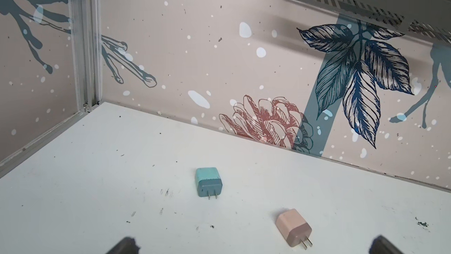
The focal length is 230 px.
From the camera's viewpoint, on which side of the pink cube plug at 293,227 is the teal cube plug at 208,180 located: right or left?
left
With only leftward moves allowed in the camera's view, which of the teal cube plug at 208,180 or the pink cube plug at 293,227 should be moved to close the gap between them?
the pink cube plug
